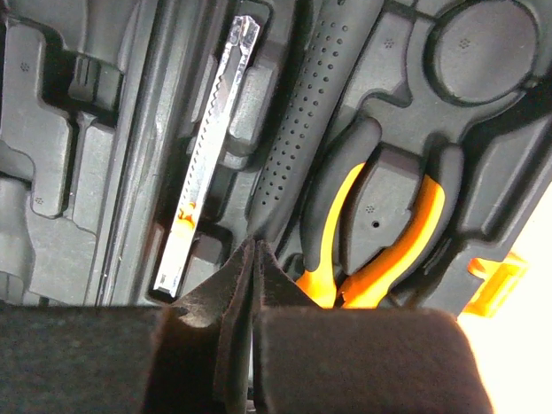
Question: Depth reading at the spot at (x=530, y=81)?
A: 13.7 centimeters B: 6.9 centimeters
Answer: A

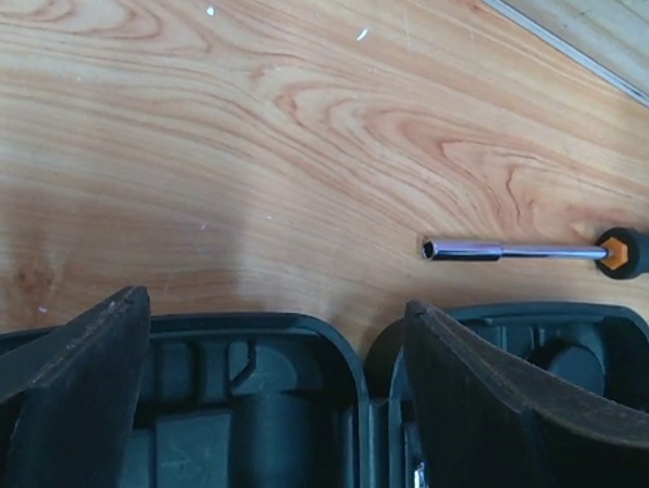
Question: Depth reading at the spot at (x=325, y=463)?
A: 33.6 centimeters B: 19.6 centimeters C: 11.5 centimeters D: 57.5 centimeters
Answer: B

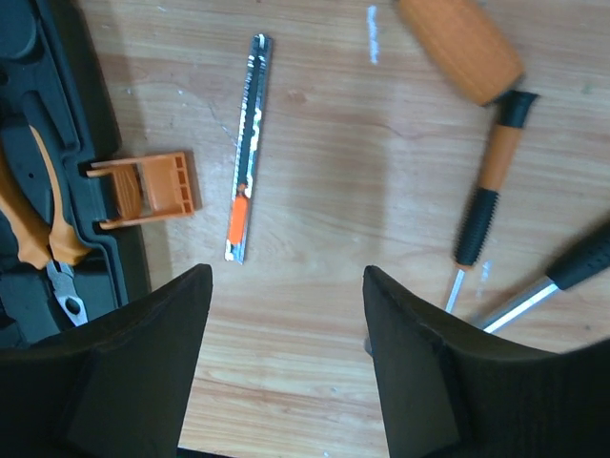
Question: Depth reading at the spot at (x=257, y=331)?
A: 24.1 centimeters B: 47.7 centimeters C: 12.2 centimeters D: 6.2 centimeters
Answer: A

